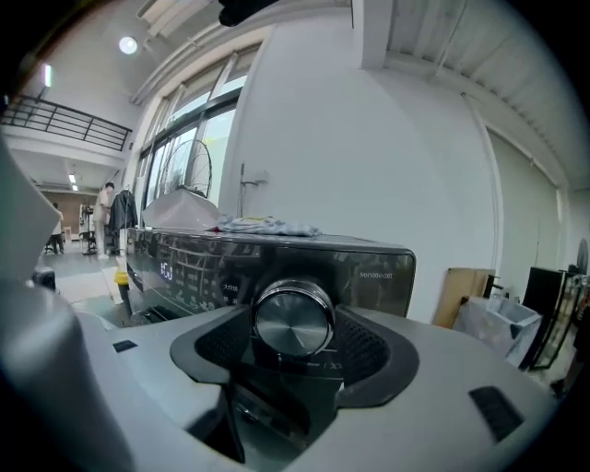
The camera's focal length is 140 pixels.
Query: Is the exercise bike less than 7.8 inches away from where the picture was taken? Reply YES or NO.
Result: not in view
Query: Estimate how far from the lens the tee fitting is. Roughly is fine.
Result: not found
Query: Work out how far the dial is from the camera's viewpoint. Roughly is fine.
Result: 4 inches
